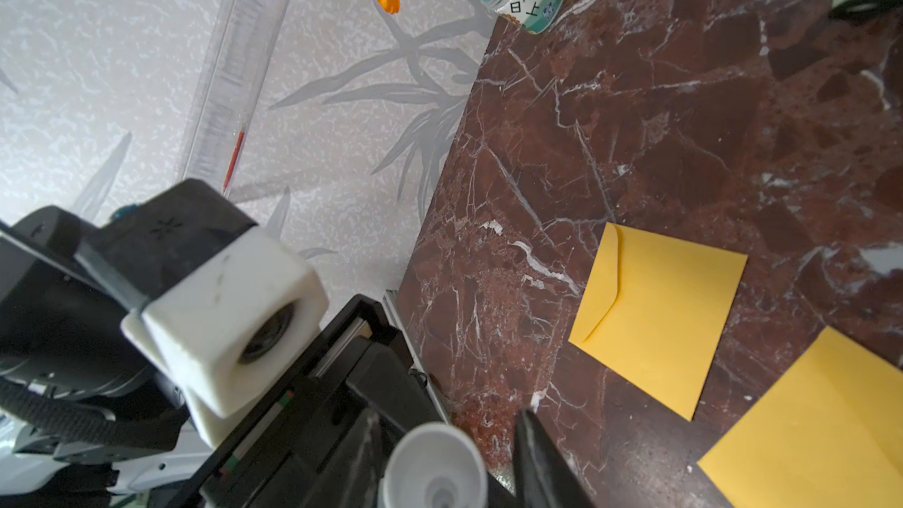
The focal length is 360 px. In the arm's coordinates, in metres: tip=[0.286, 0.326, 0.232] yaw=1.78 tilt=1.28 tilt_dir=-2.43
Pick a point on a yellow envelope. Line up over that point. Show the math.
Yellow envelope: at (651, 317)
Going straight down, the gripper lands at: (446, 423)
Offset right in the image ≈ -0.057 m (as if seen from straight overhead; perspective puts the point's pixel right of the landing spot)
Offset up in the image ≈ 0.077 m
Image right, in the arm's axes = (cos(yaw), sin(yaw)) = (cos(1.78), sin(1.78)) = (-0.208, 0.978)
Image up, in the arm's axes = (-sin(yaw), cos(yaw)) = (-0.978, -0.208)
Move = offset right × image right + offset up × image up = -0.057 × (-0.208, 0.978) + 0.077 × (-0.978, -0.208) = (-0.063, -0.072) m
New position = tip + move = (0.286, 0.326) + (-0.063, -0.072) = (0.223, 0.254) m
Length of the move = √((-0.063)² + (-0.072)²) = 0.096 m
Lined up before the move (within 0.02 m)? 0.096 ≥ 0.02, so no
